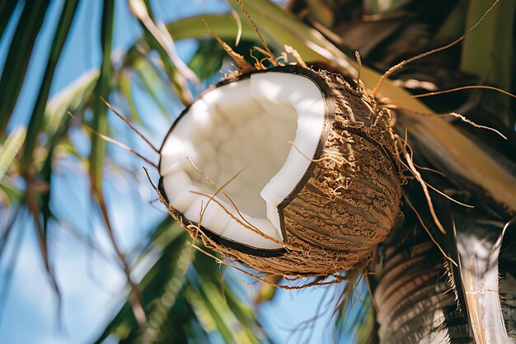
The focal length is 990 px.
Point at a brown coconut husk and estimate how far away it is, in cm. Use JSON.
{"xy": [328, 190], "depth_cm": 45.7}
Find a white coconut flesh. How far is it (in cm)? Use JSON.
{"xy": [239, 146], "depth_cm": 53.7}
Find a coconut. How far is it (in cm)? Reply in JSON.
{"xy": [283, 172], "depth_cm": 45.6}
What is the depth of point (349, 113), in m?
0.47
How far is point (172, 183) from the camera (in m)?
0.50
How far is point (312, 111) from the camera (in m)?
0.46
